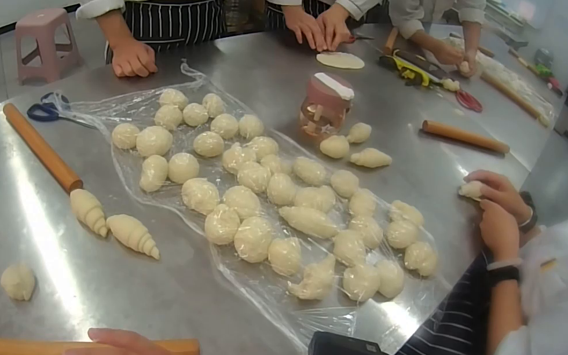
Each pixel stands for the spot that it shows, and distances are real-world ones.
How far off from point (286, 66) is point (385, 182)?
514mm

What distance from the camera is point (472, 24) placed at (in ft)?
3.754

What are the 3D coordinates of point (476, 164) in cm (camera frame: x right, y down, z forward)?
(44.3, -3.9, 72.8)

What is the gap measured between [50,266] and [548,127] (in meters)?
1.556

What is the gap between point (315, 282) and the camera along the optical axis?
0.418 meters

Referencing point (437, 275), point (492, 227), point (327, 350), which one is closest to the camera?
point (327, 350)

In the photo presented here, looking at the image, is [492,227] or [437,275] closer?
[437,275]

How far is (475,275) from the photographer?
531 mm

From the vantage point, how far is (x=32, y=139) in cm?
47.8

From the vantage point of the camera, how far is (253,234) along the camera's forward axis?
1.451ft

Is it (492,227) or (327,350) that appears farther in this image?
(492,227)

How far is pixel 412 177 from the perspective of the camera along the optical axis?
648 millimetres

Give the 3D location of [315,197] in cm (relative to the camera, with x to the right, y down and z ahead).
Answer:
(4.5, 2.9, 51.8)

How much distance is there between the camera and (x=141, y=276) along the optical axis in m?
0.397

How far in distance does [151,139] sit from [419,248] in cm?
44.2

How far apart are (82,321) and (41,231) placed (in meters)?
0.141

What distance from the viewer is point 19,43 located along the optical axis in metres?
1.562

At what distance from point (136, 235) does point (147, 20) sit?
22.44 inches

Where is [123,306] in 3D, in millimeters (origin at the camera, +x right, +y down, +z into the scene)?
(-187, 150, 366)

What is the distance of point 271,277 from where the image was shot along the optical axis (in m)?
0.431

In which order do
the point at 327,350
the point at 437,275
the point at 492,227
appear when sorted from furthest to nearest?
the point at 492,227 > the point at 437,275 > the point at 327,350

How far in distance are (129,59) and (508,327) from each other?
33.85 inches
